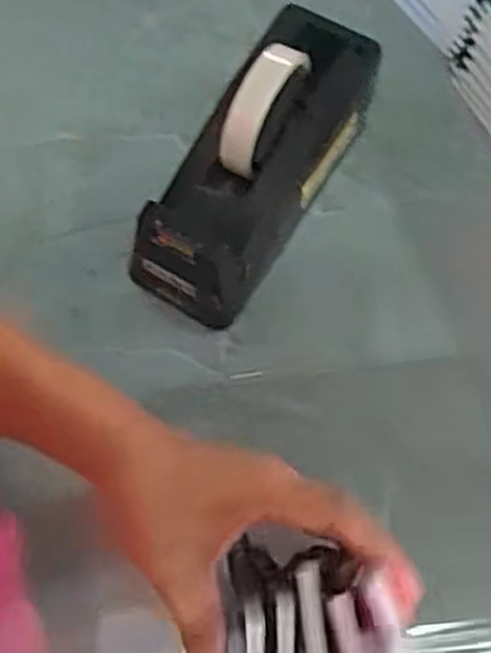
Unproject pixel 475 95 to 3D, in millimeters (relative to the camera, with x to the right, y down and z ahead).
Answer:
(174, -174, 585)

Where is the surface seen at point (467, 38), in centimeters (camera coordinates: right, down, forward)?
(16.7, -21.6, 57.4)

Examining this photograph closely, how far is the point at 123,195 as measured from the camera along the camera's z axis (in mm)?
579

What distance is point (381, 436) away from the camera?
516 mm

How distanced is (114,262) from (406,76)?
0.266m

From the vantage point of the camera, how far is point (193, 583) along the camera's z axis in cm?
36.5

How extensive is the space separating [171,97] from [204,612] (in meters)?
0.384

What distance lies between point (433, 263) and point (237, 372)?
0.509 ft

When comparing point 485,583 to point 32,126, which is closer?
point 485,583

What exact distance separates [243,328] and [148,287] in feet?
0.225

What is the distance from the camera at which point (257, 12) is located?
0.637m

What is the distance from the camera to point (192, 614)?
0.365m

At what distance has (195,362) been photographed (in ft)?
1.740

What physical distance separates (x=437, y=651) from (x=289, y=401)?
0.499 feet

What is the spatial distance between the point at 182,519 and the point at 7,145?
0.349m

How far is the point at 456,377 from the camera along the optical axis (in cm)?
52.8

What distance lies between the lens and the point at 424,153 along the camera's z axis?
58.6 centimetres

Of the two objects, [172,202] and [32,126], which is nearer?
[172,202]

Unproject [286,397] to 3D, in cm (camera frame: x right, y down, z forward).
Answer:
(2.6, 4.1, 52.4)
